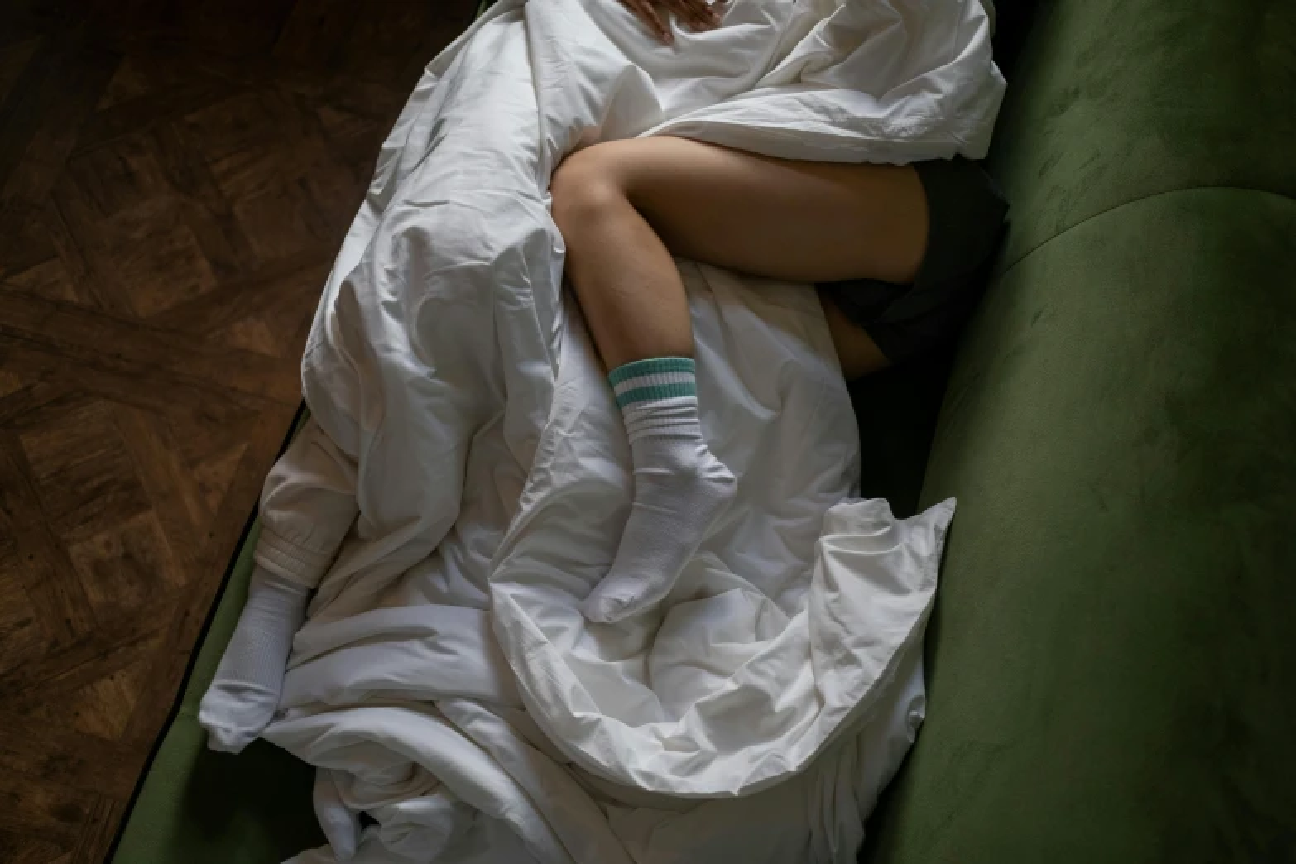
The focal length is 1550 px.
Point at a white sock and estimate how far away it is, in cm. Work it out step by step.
Location: (661, 487)
Opposite edges: (641, 609), (677, 358)
Size in pixels = √((677 - 641)² + (609 - 358)²) = 254 px
Physical size ≈ 26.7 cm
Distance = focal length · physical size / size in pixels = 1550 · 26.7 / 254 = 162.9 cm
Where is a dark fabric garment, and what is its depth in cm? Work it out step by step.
Location: (940, 265)
Opposite edges: (883, 353), (988, 176)
Size in pixels = √((988 - 883)² + (353 - 176)²) = 206 px
Physical size ≈ 23.2 cm
Distance = focal length · physical size / size in pixels = 1550 · 23.2 / 206 = 174.6 cm
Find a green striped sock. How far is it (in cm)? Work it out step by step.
Location: (654, 381)
Opposite edges: (613, 386), (696, 374)
Size in pixels = √((696 - 613)² + (386 - 374)²) = 84 px
Physical size ≈ 8.9 cm
Distance = focal length · physical size / size in pixels = 1550 · 8.9 / 84 = 164.2 cm
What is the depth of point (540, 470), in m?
1.61
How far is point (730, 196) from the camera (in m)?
1.71
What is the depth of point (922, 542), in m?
1.62
